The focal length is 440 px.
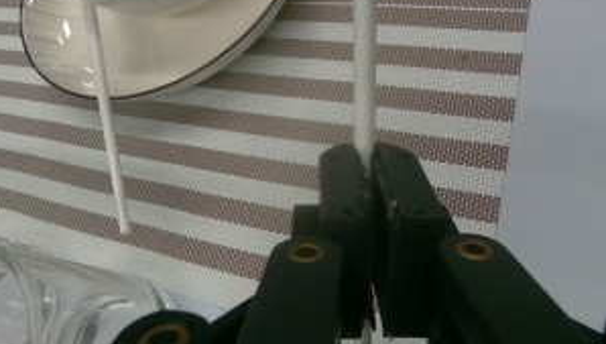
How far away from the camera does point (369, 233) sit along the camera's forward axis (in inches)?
3.21

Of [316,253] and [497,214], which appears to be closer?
[316,253]

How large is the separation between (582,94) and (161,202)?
0.667ft

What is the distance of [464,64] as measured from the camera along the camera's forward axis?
20.0cm

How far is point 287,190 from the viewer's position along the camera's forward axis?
8.29 inches

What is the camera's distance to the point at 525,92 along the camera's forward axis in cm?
18.7

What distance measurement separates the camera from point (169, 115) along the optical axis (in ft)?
0.81

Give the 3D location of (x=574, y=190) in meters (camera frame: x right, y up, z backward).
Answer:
(0.108, -0.007, -0.170)

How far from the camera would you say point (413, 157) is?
0.321 ft

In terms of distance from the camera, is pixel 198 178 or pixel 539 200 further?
pixel 198 178

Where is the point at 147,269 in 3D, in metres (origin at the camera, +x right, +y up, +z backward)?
(-0.076, -0.048, -0.223)

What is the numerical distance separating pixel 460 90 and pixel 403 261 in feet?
0.47

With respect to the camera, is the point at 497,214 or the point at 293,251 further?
the point at 497,214

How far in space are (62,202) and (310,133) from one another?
5.80 inches

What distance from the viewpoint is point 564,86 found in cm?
18.3

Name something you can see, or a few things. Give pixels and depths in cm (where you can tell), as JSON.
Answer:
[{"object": "white chopstick", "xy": [362, 27]}, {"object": "striped placemat", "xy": [462, 58], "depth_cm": 20.1}, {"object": "plate", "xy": [188, 37], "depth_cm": 24.9}]

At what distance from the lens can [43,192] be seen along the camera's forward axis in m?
0.26

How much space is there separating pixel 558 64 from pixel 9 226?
30.0 cm
